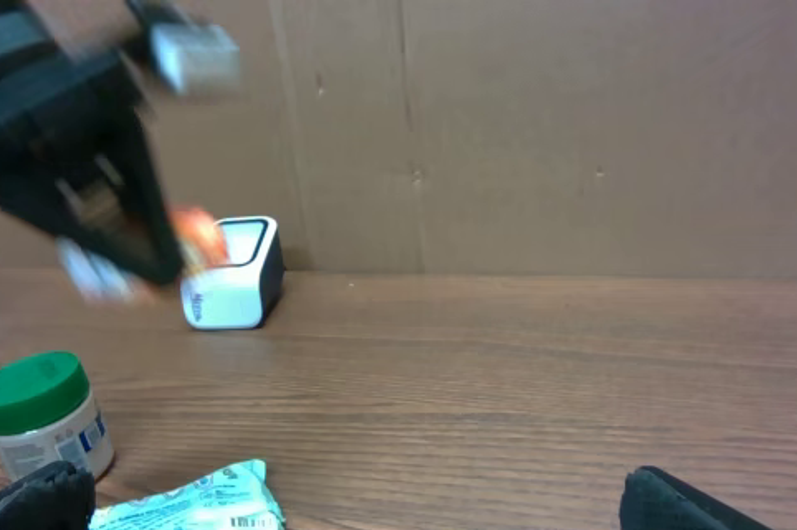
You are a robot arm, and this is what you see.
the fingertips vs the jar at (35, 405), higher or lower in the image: Lower
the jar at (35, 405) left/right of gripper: Left
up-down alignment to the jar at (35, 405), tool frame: Down: 13.3 cm
